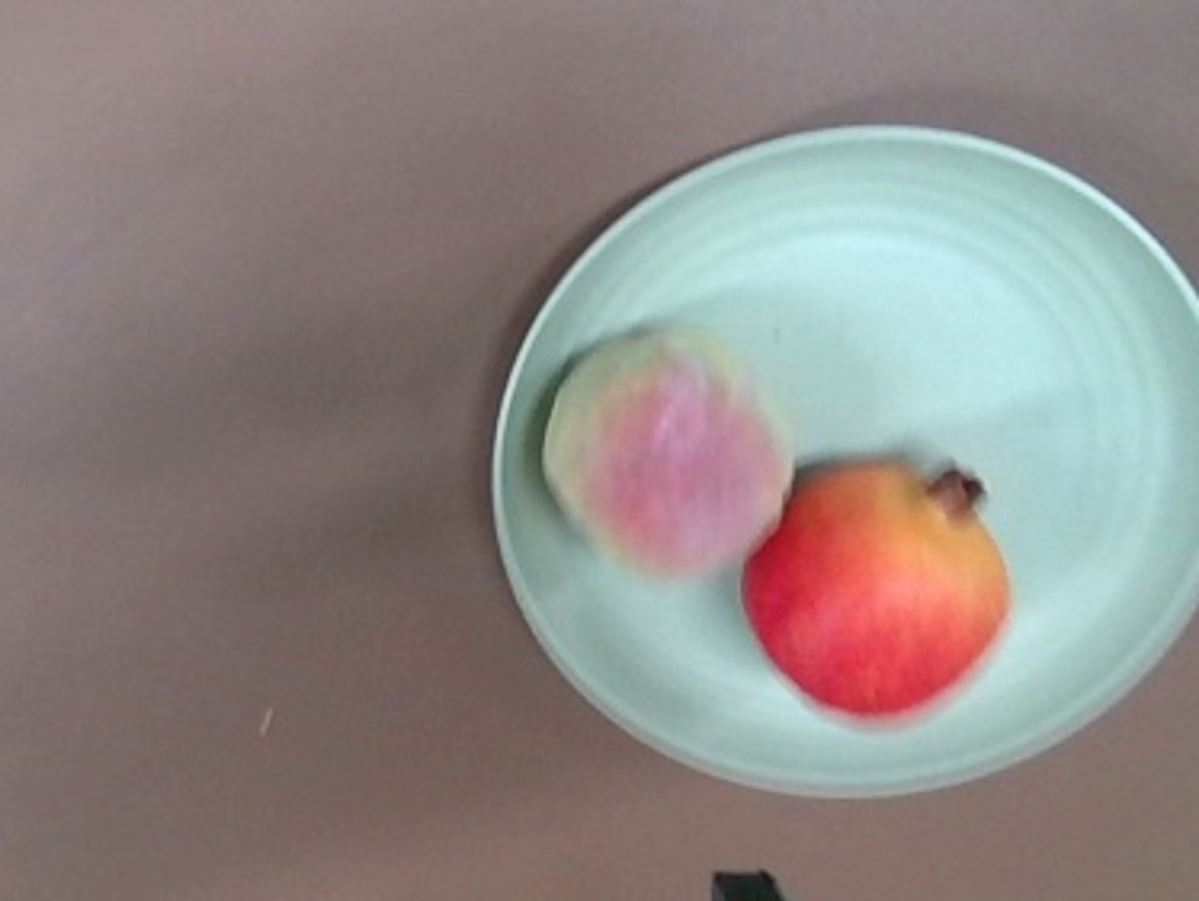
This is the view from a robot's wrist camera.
If a marble started at the plate @ column 937, row 296 and rolled straight toward the right edge of the photo, would it cross the photo's centre line?
=> no
Suppose the red fruit @ column 880, row 591 exactly fills one box and the plate @ column 937, row 296 exactly fills another. Which box holds the red fruit @ column 880, row 591, the bigger box or the smaller box?
=> the smaller box
To centre the plate @ column 937, row 296 in a zoomed-in view, which direction should the view window pan, left or right?
=> right
Held up at the same distance, which would hide a smaller area of the wall behind it, the plate @ column 937, row 296 or the red fruit @ column 880, row 591?
=> the red fruit
Trimming one side off the image so that the red fruit @ column 880, row 591 is cut out, which side goes, the left or right?
=> right
